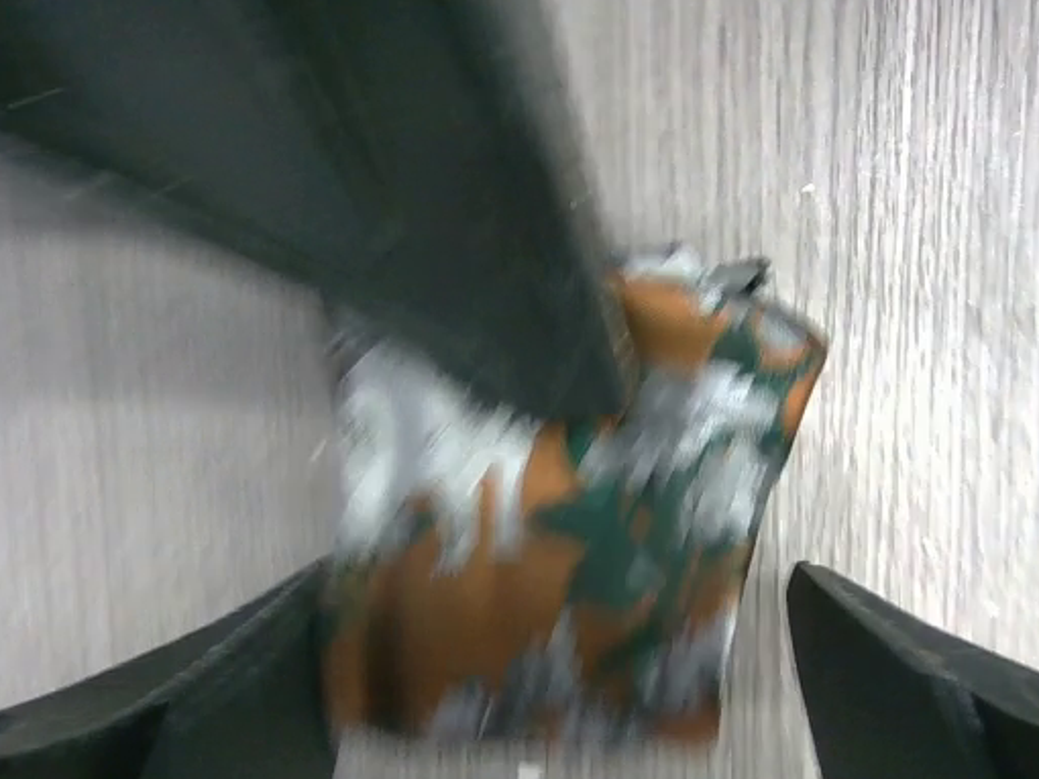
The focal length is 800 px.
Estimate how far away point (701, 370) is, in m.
0.104
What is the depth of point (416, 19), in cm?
7.7
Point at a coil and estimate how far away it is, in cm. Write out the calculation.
Pixel: (553, 582)
Edge pixels: (342, 484), (765, 504)
Size in the image = √((765 − 342)² + (504 − 484)²) = 423 px
Actual size ≈ 5.7 cm
Distance = focal length × actual size ÷ size in the image = 800 × 5.7 ÷ 423 = 10.8 cm
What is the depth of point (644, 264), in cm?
11.0
